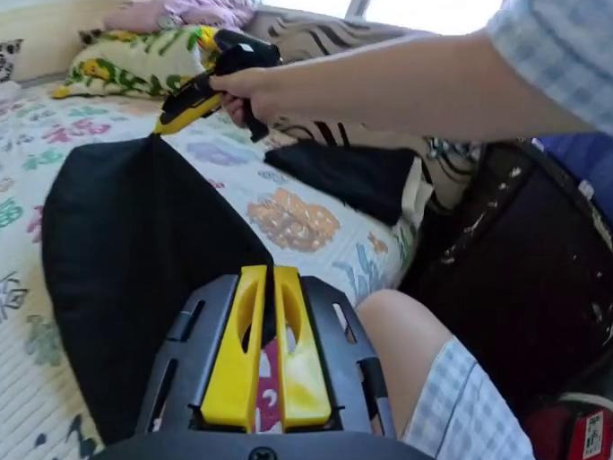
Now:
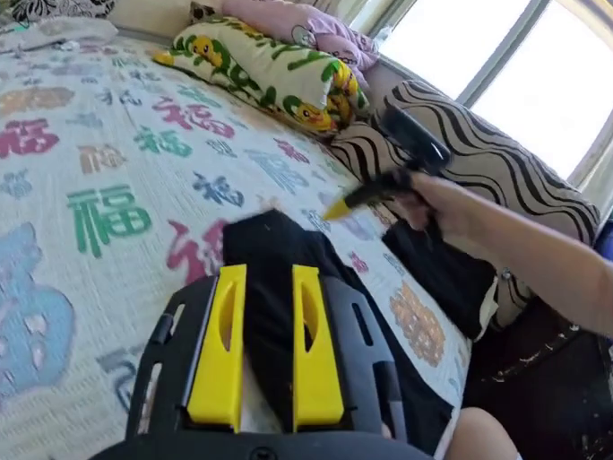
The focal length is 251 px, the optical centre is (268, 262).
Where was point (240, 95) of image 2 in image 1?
[132, 93]
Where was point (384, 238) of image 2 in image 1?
[265, 160]
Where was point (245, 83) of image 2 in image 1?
[133, 82]
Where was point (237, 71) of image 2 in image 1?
[123, 75]
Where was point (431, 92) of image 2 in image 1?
[306, 18]
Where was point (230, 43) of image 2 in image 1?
[111, 54]
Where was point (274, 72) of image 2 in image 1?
[150, 62]
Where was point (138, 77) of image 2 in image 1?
[36, 118]
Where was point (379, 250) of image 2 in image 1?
[254, 170]
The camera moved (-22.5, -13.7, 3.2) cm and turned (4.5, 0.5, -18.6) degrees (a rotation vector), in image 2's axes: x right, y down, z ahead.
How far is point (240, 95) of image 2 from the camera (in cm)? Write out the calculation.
Same point in image 1: (132, 93)
Lens distortion: too large to triangulate
Depth by eye ≈ 84.4 cm
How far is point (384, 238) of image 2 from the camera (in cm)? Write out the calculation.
Same point in image 1: (265, 160)
Lens distortion: too large to triangulate
Depth by eye ≈ 58.1 cm
